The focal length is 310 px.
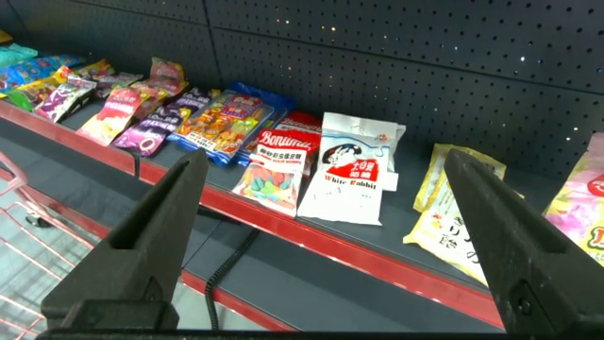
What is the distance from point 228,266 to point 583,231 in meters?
0.78

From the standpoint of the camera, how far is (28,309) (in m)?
0.94

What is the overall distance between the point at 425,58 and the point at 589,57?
0.23 metres

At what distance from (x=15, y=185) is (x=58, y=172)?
0.31m

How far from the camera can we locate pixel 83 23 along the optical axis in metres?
0.90

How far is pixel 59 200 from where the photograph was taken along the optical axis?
3.564ft

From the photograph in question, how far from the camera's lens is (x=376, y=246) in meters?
0.48

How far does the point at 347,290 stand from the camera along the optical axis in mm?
833

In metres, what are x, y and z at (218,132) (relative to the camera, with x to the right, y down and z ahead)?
(-0.171, -0.081, 0.636)

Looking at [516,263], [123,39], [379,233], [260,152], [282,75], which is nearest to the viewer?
[516,263]

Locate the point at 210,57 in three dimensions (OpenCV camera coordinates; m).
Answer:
(-0.227, -0.288, 0.771)

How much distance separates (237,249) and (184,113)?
16.82 inches

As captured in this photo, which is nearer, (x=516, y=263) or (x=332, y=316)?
(x=516, y=263)

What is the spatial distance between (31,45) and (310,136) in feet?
3.84

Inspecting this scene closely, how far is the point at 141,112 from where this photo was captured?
72.5cm

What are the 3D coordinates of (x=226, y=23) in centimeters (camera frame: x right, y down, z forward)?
(-16.5, -32.9, 67.9)

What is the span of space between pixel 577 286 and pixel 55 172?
1.50m

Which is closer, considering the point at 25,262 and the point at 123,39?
the point at 123,39

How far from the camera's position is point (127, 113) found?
707 mm

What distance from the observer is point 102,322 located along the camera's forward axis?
61mm

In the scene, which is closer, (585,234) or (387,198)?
(585,234)

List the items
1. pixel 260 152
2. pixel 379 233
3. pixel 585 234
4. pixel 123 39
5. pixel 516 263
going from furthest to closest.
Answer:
pixel 123 39, pixel 260 152, pixel 379 233, pixel 585 234, pixel 516 263

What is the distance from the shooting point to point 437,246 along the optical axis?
0.46m
